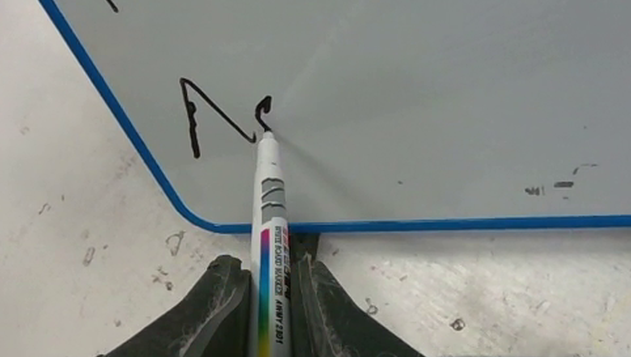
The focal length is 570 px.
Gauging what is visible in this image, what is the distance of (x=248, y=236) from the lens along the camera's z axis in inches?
11.38

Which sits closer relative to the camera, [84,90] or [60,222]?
[60,222]

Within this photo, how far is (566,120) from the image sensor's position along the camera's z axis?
0.607ft

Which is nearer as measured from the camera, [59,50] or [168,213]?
[168,213]

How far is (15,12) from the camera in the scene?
49.7cm

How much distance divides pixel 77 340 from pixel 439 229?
0.200 m

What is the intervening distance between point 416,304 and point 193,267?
0.388ft

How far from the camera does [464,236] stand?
248 mm

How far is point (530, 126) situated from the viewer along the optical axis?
190 mm

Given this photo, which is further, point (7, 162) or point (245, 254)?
point (7, 162)

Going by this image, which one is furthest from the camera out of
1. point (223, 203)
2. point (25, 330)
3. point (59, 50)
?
point (59, 50)

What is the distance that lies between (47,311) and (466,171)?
24.6 cm

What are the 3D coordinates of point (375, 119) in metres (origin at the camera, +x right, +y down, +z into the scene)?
(0.021, -0.021, 0.204)

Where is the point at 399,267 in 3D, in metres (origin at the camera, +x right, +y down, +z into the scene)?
(0.037, 0.039, 0.251)

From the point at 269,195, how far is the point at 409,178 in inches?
2.72

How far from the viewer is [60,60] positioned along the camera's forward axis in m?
0.434

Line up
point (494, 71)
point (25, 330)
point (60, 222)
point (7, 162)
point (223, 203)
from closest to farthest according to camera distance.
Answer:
point (494, 71) → point (223, 203) → point (25, 330) → point (60, 222) → point (7, 162)

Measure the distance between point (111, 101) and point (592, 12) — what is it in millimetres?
175

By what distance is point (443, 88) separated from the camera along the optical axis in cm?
18.8

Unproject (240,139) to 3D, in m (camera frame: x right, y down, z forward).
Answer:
(-0.030, -0.016, 0.228)

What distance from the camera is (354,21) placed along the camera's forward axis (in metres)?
0.181

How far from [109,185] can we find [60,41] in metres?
0.171

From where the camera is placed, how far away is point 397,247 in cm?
25.6
